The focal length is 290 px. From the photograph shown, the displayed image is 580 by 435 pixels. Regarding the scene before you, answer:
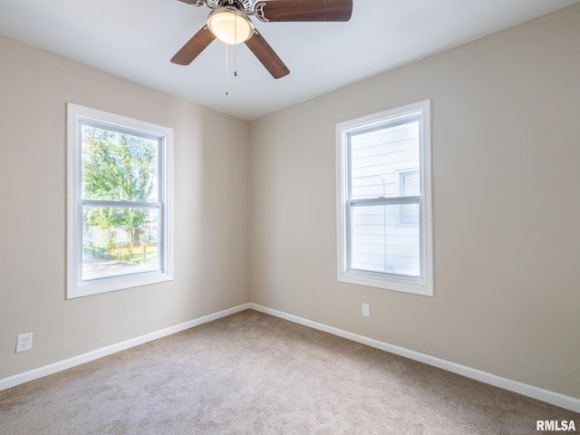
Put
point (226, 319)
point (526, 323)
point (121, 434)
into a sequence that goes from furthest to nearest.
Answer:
point (226, 319), point (526, 323), point (121, 434)

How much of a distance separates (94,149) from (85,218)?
656 mm

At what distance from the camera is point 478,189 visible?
222 centimetres

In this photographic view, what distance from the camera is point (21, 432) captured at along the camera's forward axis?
1.69 metres

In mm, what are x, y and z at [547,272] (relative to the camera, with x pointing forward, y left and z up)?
(1949, -1755, -373)

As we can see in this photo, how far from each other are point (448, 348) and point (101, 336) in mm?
3048

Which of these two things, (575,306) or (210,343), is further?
(210,343)

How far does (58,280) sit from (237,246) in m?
1.95

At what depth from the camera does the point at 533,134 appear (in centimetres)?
200

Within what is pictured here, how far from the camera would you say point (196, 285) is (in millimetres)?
3426

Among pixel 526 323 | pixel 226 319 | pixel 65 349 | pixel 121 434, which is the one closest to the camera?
pixel 121 434

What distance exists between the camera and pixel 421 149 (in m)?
2.54

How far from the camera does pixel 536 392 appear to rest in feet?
6.46

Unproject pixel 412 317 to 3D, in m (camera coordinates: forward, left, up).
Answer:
(2.55, -1.09, -0.89)

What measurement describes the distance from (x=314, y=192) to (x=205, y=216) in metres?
1.37

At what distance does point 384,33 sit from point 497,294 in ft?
6.99

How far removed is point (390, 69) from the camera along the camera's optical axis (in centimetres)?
267

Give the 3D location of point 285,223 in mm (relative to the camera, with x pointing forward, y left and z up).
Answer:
(3611, 63, -74)

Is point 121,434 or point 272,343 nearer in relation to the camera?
point 121,434

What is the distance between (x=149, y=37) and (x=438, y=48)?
2289 millimetres

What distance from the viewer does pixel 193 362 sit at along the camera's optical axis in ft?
8.25

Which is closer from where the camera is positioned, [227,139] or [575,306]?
[575,306]

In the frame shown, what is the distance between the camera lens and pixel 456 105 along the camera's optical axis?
2.33 metres
